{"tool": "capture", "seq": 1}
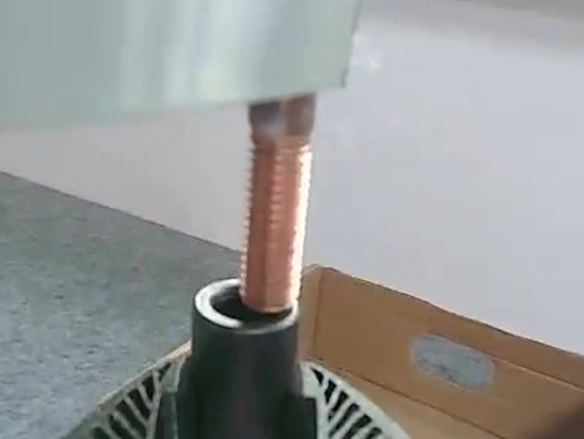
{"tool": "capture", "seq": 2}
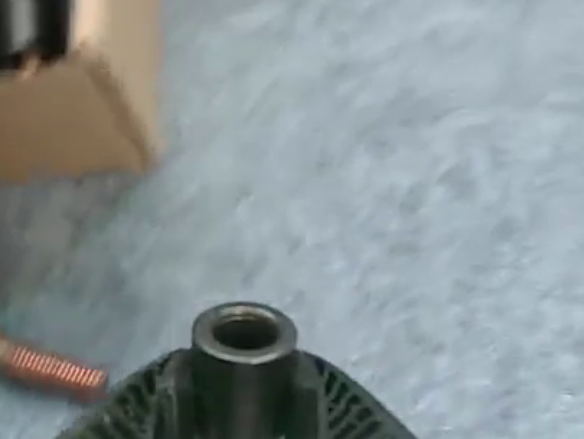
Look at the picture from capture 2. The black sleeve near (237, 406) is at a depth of 4.4 inches.
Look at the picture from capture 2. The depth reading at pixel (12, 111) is 6.4 inches.
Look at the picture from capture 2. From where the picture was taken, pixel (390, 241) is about 7.9 inches away.
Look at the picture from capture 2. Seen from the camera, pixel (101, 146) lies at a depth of 7.4 inches.
